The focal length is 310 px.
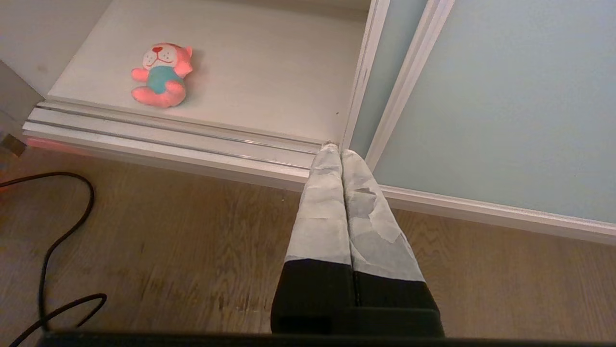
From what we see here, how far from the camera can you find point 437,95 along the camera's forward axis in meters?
0.412

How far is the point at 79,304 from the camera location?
24.04 inches

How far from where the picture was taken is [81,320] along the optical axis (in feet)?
1.963

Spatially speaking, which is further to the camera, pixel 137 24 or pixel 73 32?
pixel 137 24

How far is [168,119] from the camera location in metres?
0.724

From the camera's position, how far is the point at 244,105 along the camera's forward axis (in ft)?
2.434

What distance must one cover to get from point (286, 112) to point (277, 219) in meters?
0.253

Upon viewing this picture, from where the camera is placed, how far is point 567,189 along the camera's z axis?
0.572m

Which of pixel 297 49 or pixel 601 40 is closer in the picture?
pixel 601 40

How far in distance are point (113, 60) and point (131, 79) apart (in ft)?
0.279

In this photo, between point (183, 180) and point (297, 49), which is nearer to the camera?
point (183, 180)

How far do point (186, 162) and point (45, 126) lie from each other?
333mm

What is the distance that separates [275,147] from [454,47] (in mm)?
442

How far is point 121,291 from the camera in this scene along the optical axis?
2.050 ft

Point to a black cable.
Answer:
(63, 238)

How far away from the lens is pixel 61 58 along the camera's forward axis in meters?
0.753

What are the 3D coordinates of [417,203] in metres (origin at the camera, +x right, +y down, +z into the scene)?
(0.246, 0.067, 0.702)

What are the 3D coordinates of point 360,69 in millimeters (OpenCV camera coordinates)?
(73, -149, 440)
